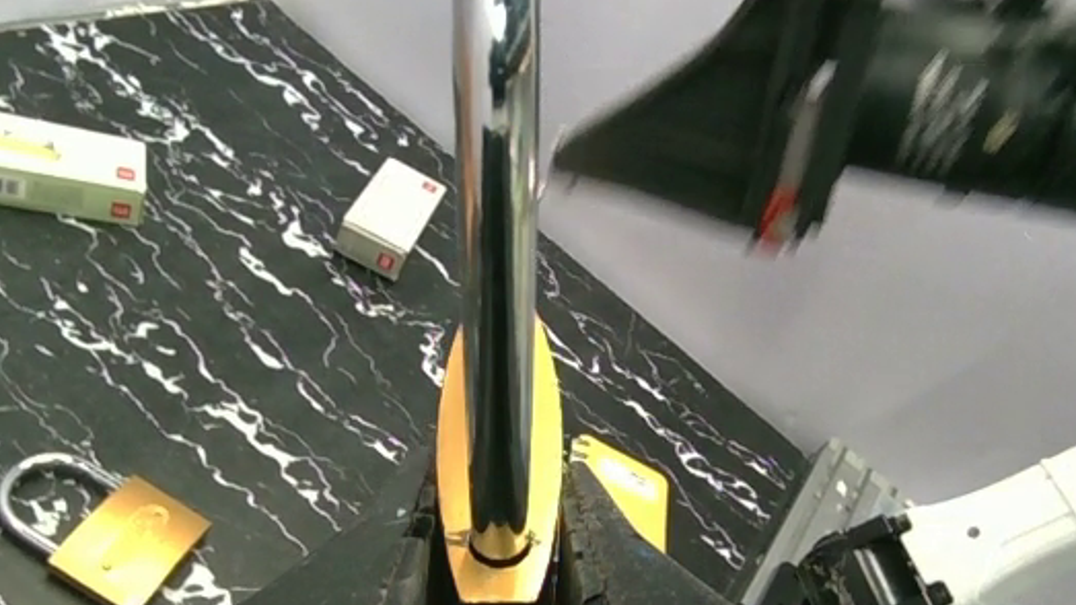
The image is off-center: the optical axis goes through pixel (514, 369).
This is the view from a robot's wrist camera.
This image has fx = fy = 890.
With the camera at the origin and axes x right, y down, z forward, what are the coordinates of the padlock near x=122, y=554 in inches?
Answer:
(-7.8, 3.7, 17.6)
